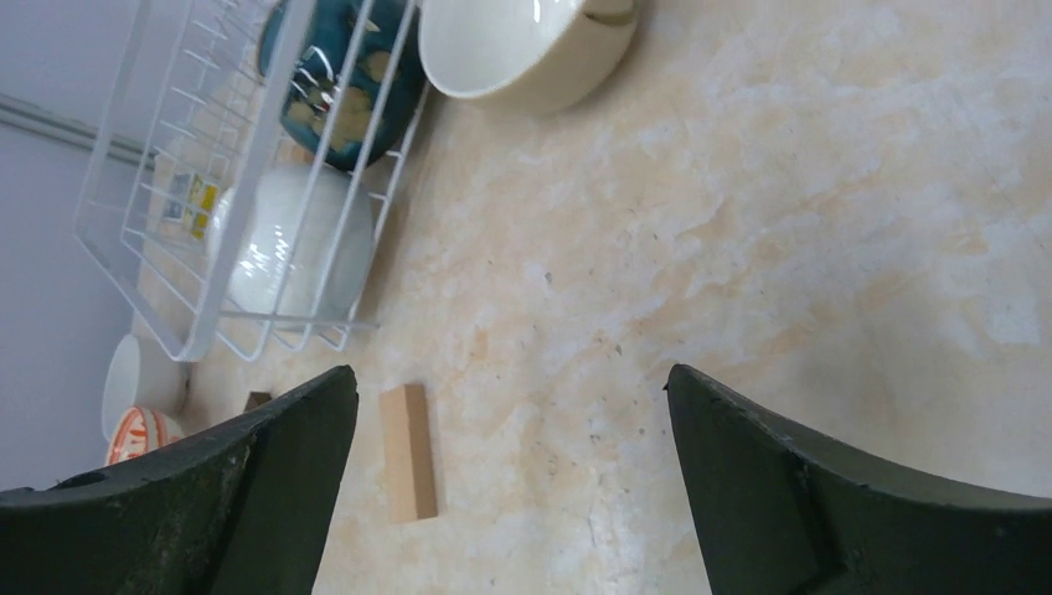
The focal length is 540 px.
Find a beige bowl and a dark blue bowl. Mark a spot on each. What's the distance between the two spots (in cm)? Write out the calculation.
Beige bowl: pixel (546, 67), depth ≈ 22.4 cm
Dark blue bowl: pixel (330, 27), depth ≈ 30.6 cm
Offset in the image plane ≈ 13.5 cm
Depth offset = 30.6 - 22.4 = 8.2 cm
Total distance = √(offset in the image plane² + depth offset²) = √(13.5² + 8.2²) = 15.8 cm
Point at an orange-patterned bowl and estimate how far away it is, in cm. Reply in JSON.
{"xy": [148, 430], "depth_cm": 46.0}
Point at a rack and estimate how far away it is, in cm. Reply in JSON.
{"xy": [217, 139], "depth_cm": 59.1}
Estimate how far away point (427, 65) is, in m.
0.27
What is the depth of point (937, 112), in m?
0.18
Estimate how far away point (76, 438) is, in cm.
71.2
